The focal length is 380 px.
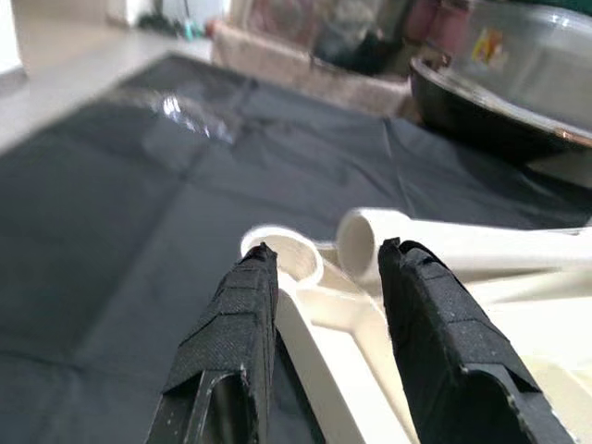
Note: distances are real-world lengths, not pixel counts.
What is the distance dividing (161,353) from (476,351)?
8.00 inches

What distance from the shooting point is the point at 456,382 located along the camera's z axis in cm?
6.1

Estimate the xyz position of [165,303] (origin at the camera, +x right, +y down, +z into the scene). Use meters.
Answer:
(-0.088, 0.060, 0.250)

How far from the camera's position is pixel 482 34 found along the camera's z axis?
27.20 inches

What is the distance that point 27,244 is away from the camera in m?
0.25

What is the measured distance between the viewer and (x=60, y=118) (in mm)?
401

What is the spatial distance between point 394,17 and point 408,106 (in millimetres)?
245

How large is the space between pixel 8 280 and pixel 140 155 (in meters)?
0.19

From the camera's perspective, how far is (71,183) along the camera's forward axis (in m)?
0.32

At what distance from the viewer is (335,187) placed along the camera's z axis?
18.55 inches

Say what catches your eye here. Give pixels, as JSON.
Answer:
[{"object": "round corner socket", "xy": [282, 252]}, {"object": "white table leg", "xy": [365, 242]}]

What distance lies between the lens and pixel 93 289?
24.1cm

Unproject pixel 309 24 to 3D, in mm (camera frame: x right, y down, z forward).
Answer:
(34, -472, 919)

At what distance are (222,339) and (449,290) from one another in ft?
0.15

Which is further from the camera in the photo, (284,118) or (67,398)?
(284,118)

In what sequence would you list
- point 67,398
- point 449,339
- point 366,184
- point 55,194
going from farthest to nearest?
point 366,184, point 55,194, point 67,398, point 449,339

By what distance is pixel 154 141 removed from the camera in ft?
1.38

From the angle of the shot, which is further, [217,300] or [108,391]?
[108,391]
